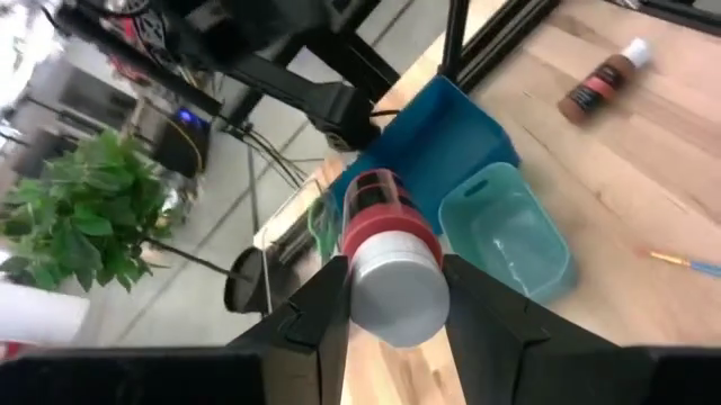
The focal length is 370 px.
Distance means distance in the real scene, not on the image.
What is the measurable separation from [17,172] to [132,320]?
1839 mm

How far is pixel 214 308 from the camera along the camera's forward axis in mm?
2821

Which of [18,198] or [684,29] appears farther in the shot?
[18,198]

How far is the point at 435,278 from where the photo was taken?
91mm

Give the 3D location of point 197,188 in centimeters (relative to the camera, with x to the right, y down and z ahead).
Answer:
(-196.4, -20.6, 430.2)

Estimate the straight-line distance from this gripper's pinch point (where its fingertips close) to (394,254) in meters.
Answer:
0.02

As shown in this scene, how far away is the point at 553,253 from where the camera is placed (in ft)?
1.26

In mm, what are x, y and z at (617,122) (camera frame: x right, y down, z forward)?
(277, -91, 393)

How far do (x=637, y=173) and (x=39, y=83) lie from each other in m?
4.98

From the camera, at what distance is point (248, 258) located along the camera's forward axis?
2.224ft

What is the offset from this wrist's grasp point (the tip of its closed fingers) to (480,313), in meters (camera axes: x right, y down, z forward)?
(0.014, 0.003, -0.033)

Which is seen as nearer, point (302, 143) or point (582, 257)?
point (582, 257)

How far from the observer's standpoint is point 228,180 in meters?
3.72

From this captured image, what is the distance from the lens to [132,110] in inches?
162.58

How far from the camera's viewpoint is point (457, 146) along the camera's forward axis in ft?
1.76

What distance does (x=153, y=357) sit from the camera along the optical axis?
3.5cm

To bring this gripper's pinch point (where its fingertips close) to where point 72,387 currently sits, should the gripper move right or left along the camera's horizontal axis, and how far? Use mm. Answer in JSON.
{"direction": "left", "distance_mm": 39}

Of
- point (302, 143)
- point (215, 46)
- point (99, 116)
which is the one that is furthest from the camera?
point (99, 116)

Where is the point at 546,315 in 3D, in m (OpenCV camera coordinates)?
(0.035, 0.021, 0.069)

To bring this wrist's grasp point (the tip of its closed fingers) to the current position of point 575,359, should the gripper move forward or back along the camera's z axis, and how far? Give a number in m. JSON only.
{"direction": "back", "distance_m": 0.061}

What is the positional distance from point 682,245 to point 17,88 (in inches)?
197.26

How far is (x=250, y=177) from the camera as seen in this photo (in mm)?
3328

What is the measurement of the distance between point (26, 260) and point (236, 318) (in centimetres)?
231.2

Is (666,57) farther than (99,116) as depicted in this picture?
No

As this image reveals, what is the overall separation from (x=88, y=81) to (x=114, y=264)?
4.62m

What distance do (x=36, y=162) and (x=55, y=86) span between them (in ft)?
2.76

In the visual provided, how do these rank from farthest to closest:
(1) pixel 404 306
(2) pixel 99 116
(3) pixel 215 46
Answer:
1. (2) pixel 99 116
2. (3) pixel 215 46
3. (1) pixel 404 306
